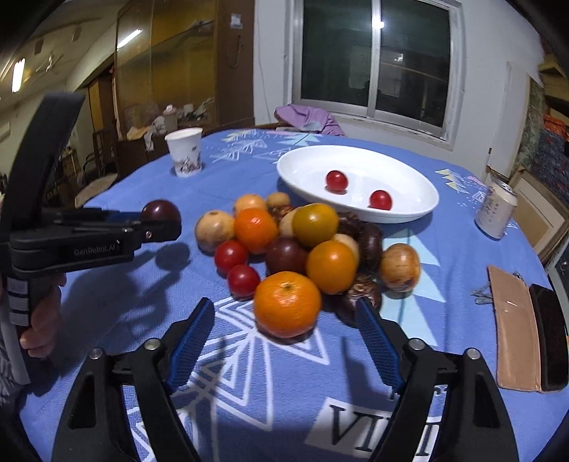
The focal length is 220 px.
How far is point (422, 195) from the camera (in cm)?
29.3
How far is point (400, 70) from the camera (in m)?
0.936
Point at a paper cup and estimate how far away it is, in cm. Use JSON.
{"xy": [184, 143], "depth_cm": 32.9}
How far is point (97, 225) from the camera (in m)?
0.089
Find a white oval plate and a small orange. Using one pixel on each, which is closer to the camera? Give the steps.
White oval plate: pixel (305, 167), depth ≈ 36.7 cm
Small orange: pixel (287, 302), depth ≈ 13.3 cm
Depths: 13.3 < 36.7
Answer: small orange
